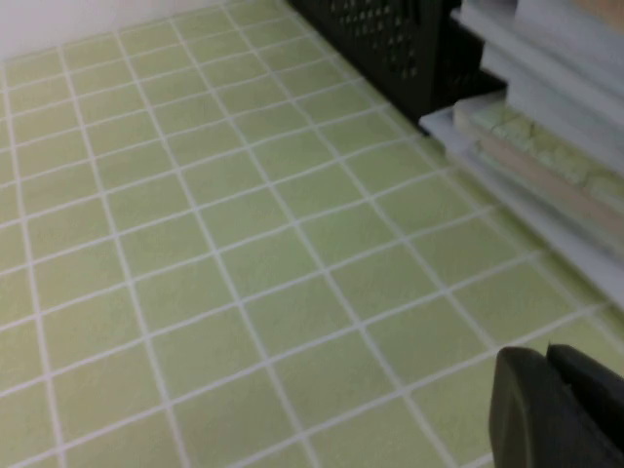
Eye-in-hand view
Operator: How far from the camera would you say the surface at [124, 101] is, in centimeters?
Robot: About 46.8 cm
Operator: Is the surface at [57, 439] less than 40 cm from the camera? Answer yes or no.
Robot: Yes
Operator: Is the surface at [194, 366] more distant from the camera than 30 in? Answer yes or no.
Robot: No
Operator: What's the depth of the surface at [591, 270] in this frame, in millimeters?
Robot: About 294 mm
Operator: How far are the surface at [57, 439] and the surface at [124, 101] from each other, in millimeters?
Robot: About 283 mm
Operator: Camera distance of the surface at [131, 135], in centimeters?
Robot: About 43.5 cm
